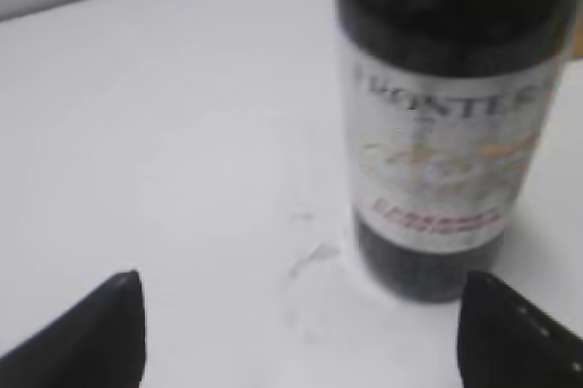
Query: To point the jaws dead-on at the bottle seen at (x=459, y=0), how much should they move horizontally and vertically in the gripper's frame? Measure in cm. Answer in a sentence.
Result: It needs 3.4 cm right and 6.4 cm up.
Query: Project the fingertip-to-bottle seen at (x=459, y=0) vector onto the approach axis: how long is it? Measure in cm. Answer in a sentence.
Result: It's 2.5 cm.
